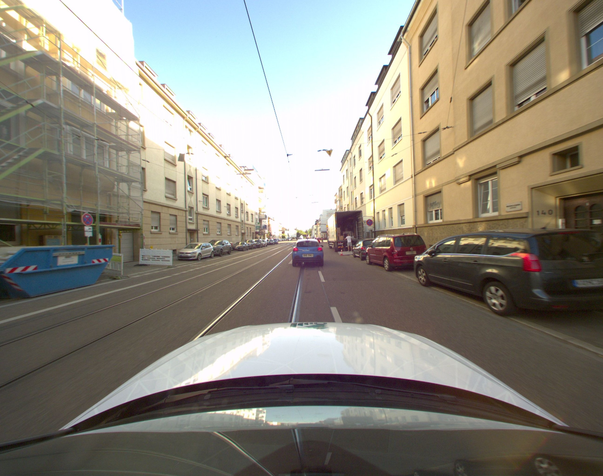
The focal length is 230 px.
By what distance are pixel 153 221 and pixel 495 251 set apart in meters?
21.8

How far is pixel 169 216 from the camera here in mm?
20569

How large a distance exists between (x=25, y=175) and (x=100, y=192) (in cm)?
522

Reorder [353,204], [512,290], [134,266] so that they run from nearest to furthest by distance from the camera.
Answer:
[512,290]
[134,266]
[353,204]

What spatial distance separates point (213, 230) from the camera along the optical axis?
30288 millimetres

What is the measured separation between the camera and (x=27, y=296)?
692 centimetres

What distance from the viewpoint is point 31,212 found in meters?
10.2

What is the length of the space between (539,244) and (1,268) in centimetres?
1261

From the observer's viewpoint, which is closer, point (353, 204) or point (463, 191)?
point (463, 191)

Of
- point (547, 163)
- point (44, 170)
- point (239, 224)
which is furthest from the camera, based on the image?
point (239, 224)

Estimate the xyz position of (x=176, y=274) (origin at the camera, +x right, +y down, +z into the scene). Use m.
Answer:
(-6.00, 1.75, 10.47)

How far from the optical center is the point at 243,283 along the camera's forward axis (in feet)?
25.5

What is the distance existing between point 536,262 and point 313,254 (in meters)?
8.46

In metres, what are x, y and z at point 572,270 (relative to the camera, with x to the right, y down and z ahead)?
(4.41, 0.56, 3.73)

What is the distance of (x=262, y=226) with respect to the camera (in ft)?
207

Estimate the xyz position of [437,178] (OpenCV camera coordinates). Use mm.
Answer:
(7438, -3249, 12737)

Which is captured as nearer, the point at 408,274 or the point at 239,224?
the point at 408,274

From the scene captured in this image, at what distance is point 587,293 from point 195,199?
28152mm

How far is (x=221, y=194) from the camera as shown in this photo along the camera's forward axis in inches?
1323

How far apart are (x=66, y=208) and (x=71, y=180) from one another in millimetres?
1582

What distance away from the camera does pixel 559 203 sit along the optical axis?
7.03 meters

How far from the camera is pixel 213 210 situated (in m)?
30.4

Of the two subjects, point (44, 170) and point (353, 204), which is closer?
point (44, 170)
